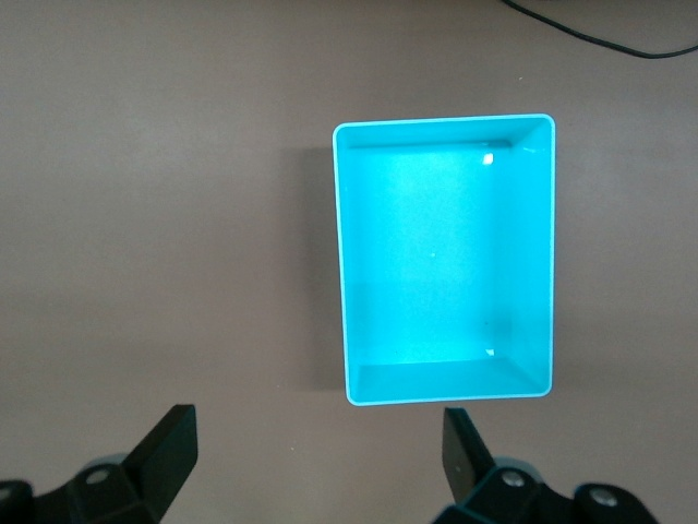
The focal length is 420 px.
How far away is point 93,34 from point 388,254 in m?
0.473

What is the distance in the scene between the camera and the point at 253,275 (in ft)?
1.881

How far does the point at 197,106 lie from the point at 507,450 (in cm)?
63.8

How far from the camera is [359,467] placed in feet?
2.000

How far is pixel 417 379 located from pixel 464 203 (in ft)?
0.773

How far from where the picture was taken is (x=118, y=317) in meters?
0.582

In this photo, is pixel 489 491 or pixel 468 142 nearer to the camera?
pixel 489 491

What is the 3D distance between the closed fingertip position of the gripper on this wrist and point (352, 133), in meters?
0.365

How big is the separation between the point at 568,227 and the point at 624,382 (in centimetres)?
23.8

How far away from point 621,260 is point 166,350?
638 millimetres

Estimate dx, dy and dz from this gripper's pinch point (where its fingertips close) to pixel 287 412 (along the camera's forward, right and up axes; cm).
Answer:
(43.5, -8.1, -15.1)

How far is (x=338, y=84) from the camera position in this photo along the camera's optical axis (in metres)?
0.540

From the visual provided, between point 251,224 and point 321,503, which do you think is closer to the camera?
point 251,224

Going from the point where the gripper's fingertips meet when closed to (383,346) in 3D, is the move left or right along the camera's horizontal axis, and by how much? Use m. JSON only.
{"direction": "right", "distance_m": 0.055}

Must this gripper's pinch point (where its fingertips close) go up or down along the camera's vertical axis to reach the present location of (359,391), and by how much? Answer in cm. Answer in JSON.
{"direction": "down", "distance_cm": 9.4}

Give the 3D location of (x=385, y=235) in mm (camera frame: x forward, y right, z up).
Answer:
(562, 45, 38)

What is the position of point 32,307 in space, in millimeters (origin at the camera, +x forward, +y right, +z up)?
(581, -444, -61)

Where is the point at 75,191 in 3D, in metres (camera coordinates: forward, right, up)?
(0.560, -0.369, 0.096)

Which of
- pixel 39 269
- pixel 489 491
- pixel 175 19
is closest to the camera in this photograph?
pixel 489 491

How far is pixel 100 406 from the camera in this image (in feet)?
1.968

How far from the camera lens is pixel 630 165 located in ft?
1.809

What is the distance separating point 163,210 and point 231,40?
236 millimetres

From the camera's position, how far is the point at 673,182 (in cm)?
55.4

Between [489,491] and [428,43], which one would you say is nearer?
[489,491]

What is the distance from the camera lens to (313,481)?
61.3cm

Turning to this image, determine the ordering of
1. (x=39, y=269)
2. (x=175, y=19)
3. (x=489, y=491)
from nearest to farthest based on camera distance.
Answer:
1. (x=489, y=491)
2. (x=175, y=19)
3. (x=39, y=269)

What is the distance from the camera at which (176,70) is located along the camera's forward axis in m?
0.539
